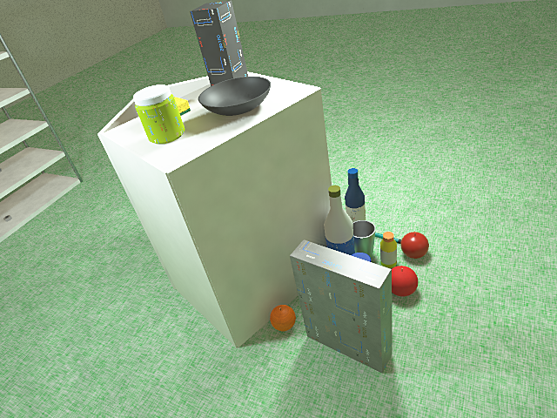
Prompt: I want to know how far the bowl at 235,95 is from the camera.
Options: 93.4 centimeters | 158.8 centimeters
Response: 93.4 centimeters

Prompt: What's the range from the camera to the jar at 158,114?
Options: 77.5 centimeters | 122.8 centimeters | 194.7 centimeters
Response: 77.5 centimeters

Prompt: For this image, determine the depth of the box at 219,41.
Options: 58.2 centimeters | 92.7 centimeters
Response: 92.7 centimeters

